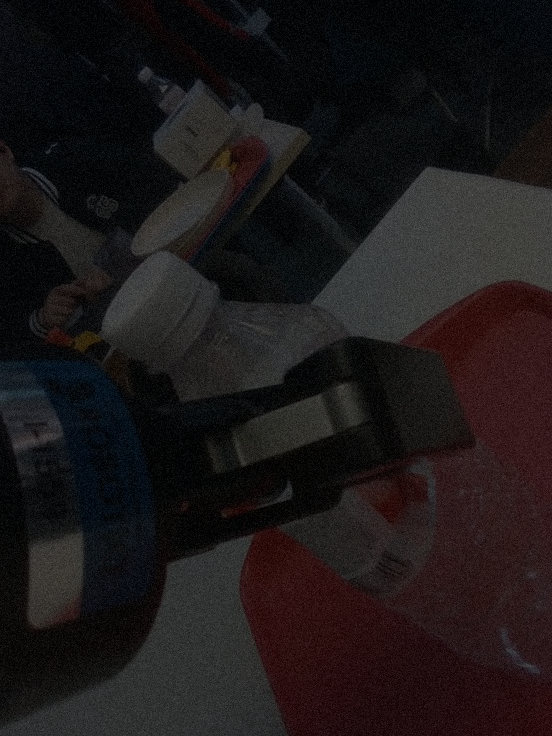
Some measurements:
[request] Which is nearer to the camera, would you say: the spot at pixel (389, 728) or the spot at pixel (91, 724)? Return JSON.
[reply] {"value": "spot at pixel (389, 728)"}
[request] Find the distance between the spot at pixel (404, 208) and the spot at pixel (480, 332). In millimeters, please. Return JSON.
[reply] {"value_mm": 219}
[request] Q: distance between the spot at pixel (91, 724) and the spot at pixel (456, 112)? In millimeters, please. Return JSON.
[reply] {"value_mm": 2356}
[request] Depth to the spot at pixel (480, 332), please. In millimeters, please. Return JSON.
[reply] {"value_mm": 439}
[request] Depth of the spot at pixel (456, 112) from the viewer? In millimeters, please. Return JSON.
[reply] {"value_mm": 2459}
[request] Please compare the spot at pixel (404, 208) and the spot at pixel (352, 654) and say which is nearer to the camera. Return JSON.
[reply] {"value": "spot at pixel (352, 654)"}
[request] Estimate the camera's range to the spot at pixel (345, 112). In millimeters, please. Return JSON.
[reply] {"value_mm": 2890}
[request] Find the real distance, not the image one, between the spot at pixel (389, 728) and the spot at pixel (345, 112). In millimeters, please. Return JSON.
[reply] {"value_mm": 2828}
